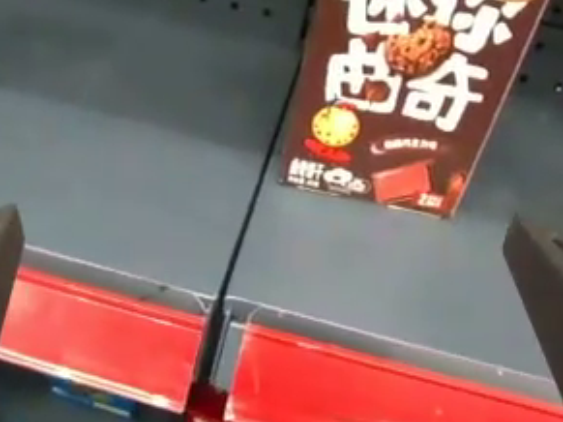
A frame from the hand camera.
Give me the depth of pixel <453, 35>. I'd say 26.2 centimetres.
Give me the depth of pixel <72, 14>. I'd say 42.5 centimetres.
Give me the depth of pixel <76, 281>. I'd say 23.5 centimetres.
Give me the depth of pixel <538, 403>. I'd say 23.1 centimetres.
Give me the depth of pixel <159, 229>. I'd say 25.9 centimetres.
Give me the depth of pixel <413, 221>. I'd say 30.2 centimetres.
